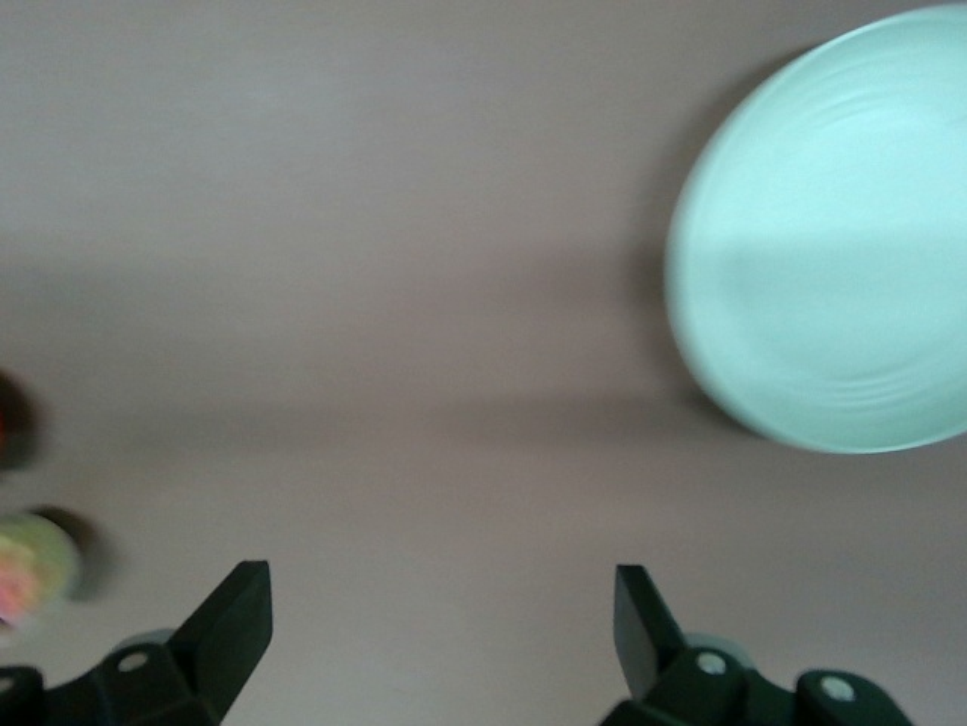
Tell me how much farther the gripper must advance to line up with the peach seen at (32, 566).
Along where the gripper points, the separation between its tips and the peach seen at (32, 566) is 19.6 cm.
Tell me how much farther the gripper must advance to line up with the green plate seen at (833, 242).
Along where the gripper points, the separation between its tips and the green plate seen at (833, 242) is 16.8 cm.
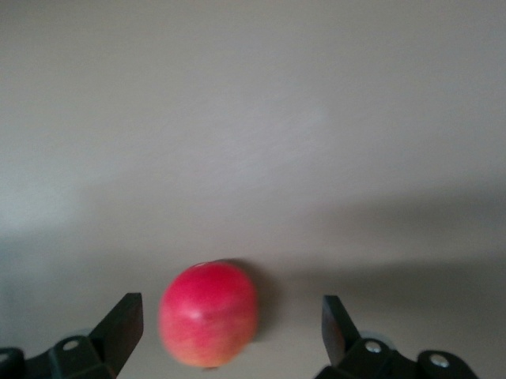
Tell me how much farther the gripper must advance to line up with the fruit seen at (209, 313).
Along where the gripper points, the separation between its tips and the fruit seen at (209, 313) is 4.1 cm.
